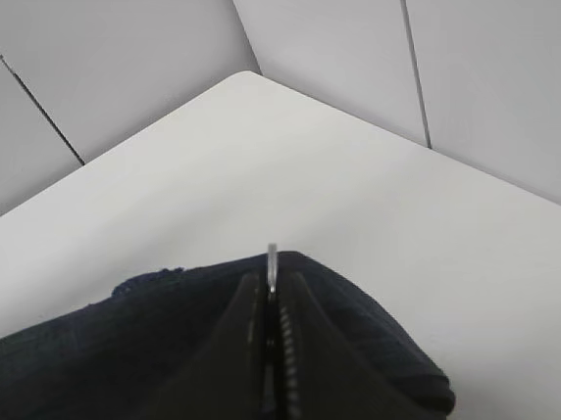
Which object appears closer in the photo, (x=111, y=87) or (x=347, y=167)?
(x=347, y=167)

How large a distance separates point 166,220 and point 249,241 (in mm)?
131

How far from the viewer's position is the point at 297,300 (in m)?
0.100

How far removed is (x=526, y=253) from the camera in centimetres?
35.1

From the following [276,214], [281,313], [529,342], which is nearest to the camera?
[281,313]

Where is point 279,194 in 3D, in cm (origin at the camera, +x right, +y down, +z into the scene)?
(-0.2, -1.7, 51.1)

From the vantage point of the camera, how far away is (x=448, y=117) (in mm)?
432

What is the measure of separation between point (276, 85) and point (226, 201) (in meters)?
0.262

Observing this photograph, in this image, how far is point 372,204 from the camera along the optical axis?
44.7cm

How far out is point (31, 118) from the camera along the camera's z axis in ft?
2.262

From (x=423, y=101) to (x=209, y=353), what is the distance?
415mm

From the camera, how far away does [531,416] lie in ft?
0.887

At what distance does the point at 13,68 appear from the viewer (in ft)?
2.127

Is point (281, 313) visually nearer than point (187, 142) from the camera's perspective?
Yes

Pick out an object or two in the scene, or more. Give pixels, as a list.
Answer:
- ring (271, 259)
- bag (107, 376)

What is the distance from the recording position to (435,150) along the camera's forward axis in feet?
1.567

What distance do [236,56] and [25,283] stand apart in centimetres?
47.1

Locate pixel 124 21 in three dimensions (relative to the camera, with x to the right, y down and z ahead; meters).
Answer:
(-0.224, -0.272, 0.687)
